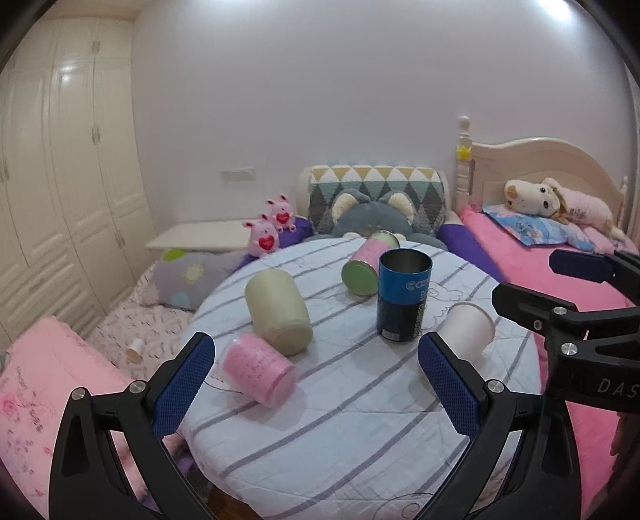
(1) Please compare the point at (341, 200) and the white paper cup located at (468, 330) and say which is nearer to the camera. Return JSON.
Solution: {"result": "white paper cup located at (468, 330)"}
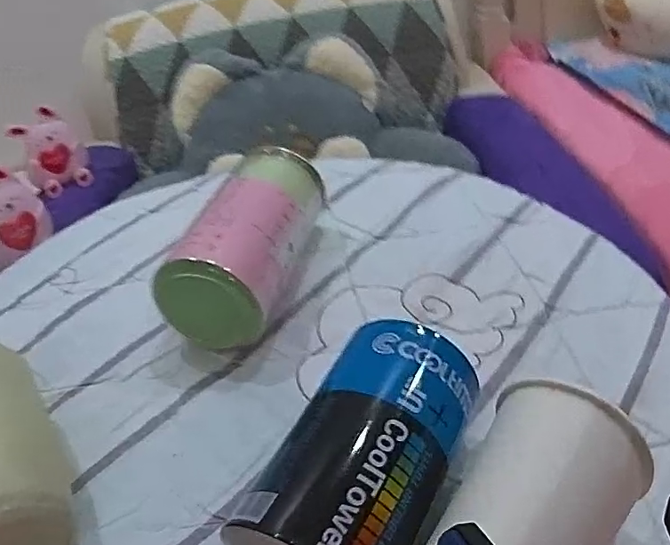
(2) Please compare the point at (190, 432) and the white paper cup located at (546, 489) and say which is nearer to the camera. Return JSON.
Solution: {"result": "white paper cup located at (546, 489)"}
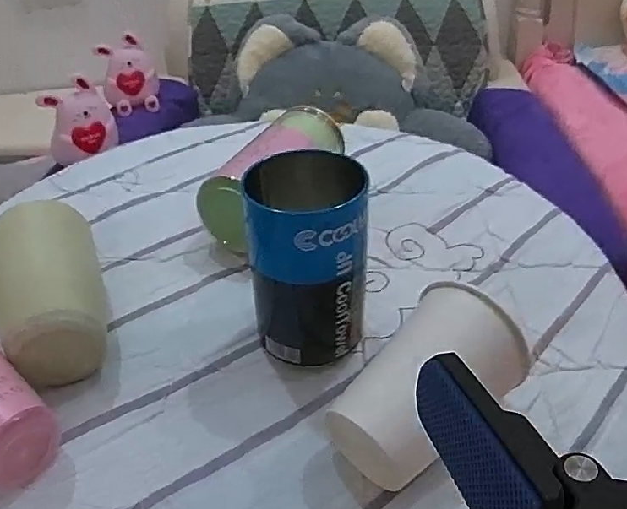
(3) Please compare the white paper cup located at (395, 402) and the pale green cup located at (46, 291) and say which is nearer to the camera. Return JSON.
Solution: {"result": "white paper cup"}
